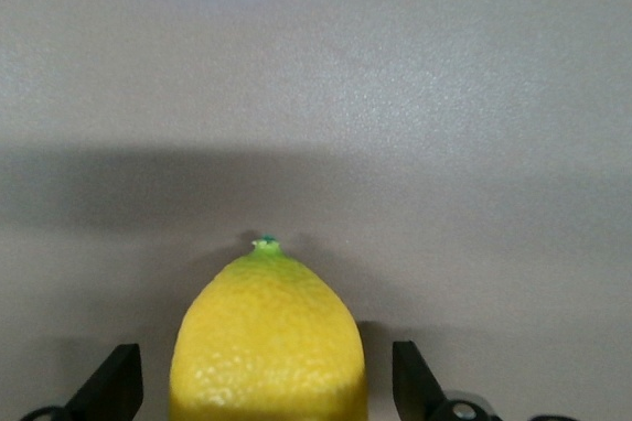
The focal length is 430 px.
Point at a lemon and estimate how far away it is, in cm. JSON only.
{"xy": [269, 381], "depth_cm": 10.5}
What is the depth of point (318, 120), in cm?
15.0
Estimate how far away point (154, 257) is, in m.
0.16
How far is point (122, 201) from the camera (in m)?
0.15
